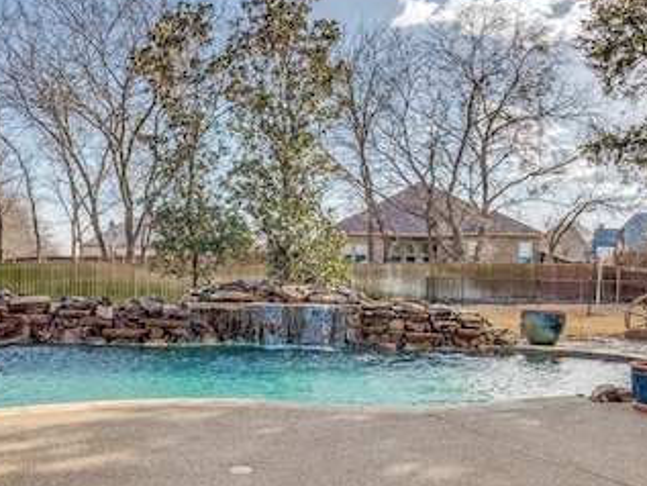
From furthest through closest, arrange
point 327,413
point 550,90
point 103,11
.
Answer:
point 550,90 → point 103,11 → point 327,413

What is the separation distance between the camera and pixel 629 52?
13.8 meters

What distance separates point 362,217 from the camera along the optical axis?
33.4 meters

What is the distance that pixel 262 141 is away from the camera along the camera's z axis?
1440 cm

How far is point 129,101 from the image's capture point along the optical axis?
20.2 meters

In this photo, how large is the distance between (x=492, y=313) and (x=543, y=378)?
32.6ft

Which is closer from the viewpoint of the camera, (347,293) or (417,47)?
(347,293)

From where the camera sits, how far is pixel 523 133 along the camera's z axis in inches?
972

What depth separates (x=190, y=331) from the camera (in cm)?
1065

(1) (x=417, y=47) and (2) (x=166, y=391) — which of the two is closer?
(2) (x=166, y=391)

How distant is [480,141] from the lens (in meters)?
25.5

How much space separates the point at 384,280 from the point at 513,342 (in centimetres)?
1252

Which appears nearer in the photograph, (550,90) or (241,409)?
(241,409)

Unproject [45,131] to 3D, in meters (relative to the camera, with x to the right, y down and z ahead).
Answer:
(-8.84, -3.52, 20.87)

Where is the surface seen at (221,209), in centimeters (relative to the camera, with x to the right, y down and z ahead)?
(-226, -73, 1453)

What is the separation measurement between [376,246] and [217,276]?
16612 mm

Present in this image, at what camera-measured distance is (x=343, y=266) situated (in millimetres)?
14324

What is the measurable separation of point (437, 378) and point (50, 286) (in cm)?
1293

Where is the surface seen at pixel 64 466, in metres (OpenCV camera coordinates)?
(-1.31, 1.13, 3.24)

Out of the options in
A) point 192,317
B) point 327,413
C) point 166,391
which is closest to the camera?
point 327,413

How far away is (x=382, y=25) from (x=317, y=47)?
11.0 meters

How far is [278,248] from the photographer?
14006 mm

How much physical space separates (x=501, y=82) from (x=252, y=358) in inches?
716
